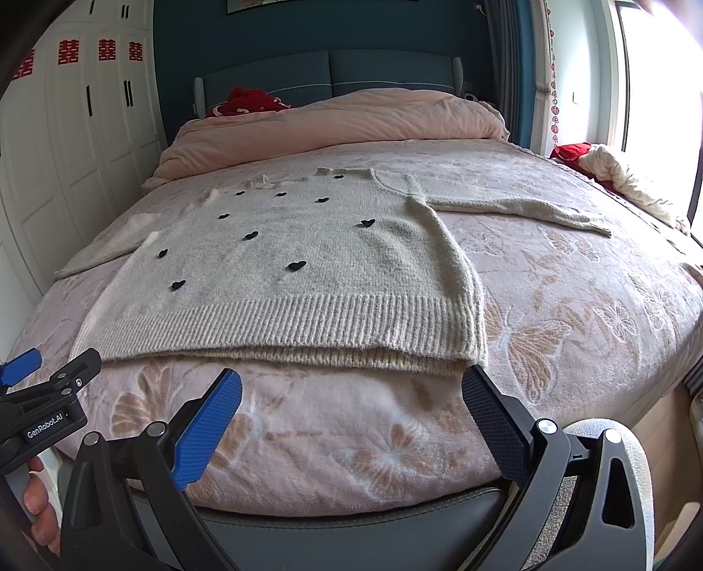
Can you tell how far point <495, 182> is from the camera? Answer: The depth is 486 millimetres.
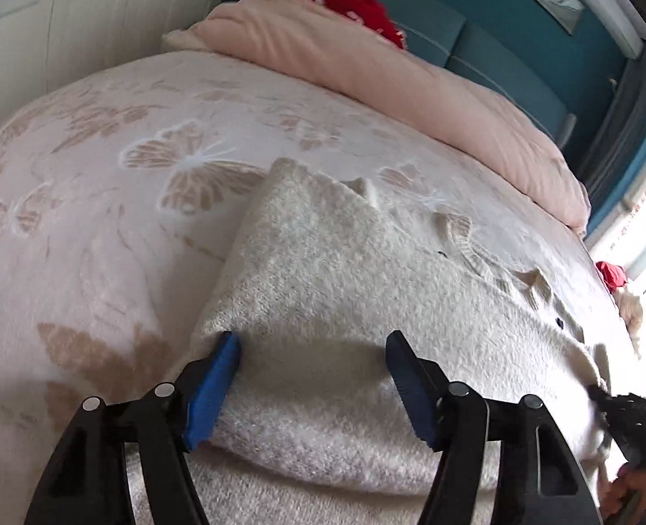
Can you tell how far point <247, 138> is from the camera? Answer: The depth is 241 millimetres.
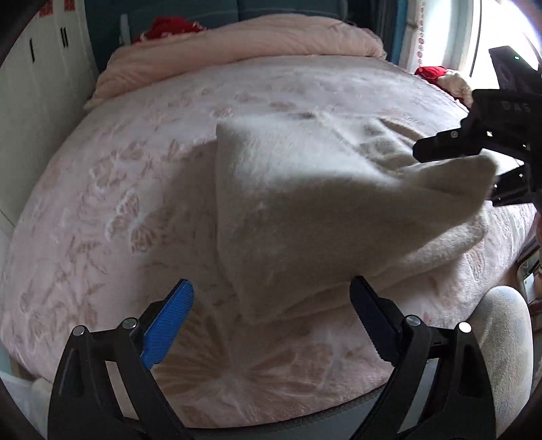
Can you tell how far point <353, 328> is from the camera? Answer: The depth is 135 millimetres.
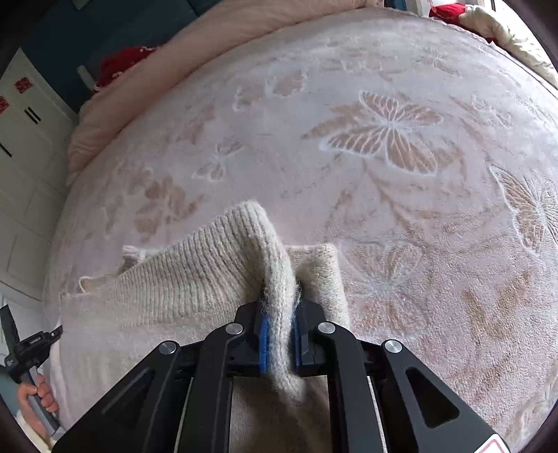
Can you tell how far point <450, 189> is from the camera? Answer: The depth is 117 millimetres.
